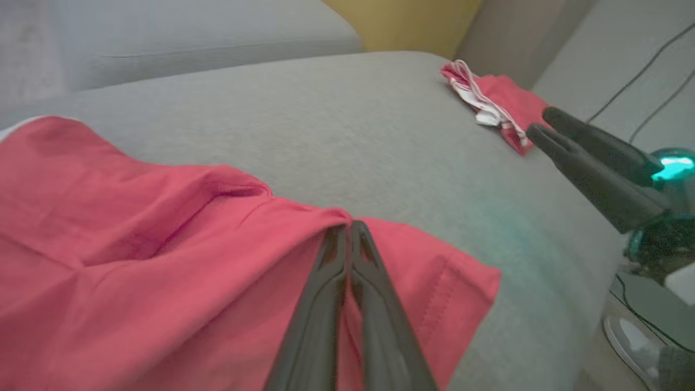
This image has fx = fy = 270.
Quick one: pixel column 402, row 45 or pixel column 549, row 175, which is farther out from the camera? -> pixel column 402, row 45
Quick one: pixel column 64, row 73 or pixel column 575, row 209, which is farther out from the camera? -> pixel column 64, row 73
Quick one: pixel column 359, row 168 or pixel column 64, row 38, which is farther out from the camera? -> pixel column 64, row 38
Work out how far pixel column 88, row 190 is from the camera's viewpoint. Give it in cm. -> 14.6 cm
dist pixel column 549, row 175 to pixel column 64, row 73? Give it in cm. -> 75.6 cm
